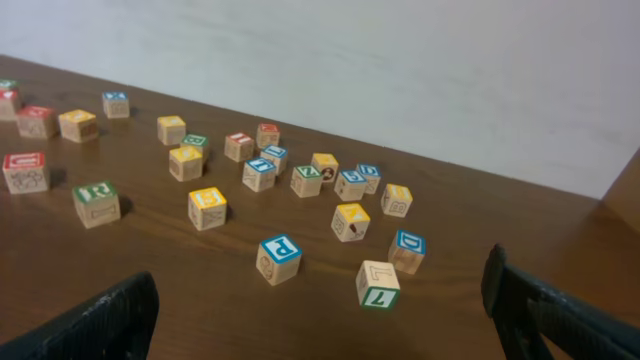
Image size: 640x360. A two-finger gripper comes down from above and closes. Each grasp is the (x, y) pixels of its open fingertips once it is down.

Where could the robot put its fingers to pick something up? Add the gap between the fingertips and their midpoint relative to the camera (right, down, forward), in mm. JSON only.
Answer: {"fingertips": [[69, 218], [121, 201]], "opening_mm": 47, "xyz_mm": [-218, 31, 319]}

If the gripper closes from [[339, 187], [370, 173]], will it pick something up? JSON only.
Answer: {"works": false, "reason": "finger_hits_object"}

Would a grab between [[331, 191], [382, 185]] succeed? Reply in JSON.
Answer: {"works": true}

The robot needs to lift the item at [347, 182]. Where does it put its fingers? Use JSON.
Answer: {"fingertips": [[330, 187], [380, 188]]}

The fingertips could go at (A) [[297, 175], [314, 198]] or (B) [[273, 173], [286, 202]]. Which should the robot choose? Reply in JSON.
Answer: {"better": "A", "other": "misses"}

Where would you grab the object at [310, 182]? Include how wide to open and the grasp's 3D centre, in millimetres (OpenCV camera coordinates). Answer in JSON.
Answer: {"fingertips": [[284, 184], [325, 189]], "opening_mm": 56, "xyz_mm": [-16, 12, 435]}

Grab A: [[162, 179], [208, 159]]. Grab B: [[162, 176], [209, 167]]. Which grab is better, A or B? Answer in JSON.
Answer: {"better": "B", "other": "blocked"}

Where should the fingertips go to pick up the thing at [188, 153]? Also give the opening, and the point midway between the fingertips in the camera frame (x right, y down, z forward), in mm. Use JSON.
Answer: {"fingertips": [[159, 169], [210, 172]], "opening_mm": 60, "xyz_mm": [-164, -9, 406]}

